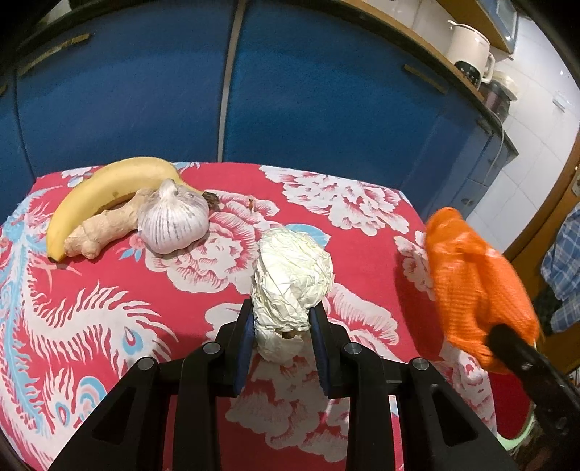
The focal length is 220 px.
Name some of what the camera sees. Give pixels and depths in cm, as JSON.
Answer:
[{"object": "crumpled paper ball", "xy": [291, 279], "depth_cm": 9.9}]

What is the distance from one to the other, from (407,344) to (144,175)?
25.5 cm

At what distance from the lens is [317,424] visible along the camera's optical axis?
0.313 ft

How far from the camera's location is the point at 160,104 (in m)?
0.234

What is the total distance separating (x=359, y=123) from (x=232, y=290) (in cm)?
38.3

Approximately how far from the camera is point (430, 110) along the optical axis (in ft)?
1.169

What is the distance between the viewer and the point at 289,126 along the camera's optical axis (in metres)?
0.335

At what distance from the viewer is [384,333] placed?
141mm

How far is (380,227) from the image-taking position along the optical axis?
221 mm

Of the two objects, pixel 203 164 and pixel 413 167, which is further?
pixel 413 167

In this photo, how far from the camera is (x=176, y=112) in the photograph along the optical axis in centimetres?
25.4

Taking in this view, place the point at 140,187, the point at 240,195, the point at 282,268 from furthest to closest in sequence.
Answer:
the point at 240,195, the point at 140,187, the point at 282,268

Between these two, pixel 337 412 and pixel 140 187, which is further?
pixel 140 187

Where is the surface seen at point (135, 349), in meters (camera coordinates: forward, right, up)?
(0.100, -0.088, -0.060)

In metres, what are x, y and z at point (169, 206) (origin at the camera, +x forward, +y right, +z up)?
(0.131, -0.076, 0.027)

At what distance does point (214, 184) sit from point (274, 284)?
0.154 metres

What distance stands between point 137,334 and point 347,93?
420 millimetres

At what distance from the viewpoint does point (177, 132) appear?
0.279 m
